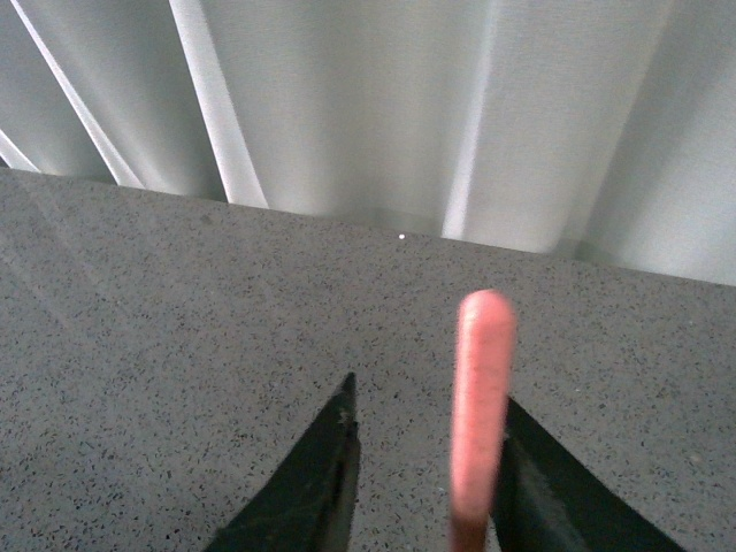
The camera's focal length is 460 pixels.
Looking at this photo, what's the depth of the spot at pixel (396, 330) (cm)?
31.9

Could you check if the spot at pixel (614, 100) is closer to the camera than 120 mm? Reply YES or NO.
NO.

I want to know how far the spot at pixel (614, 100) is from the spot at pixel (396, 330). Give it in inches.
7.7

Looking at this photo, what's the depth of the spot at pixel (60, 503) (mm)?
254

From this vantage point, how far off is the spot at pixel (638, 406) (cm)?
27.4

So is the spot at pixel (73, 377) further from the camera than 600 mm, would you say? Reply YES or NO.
NO.

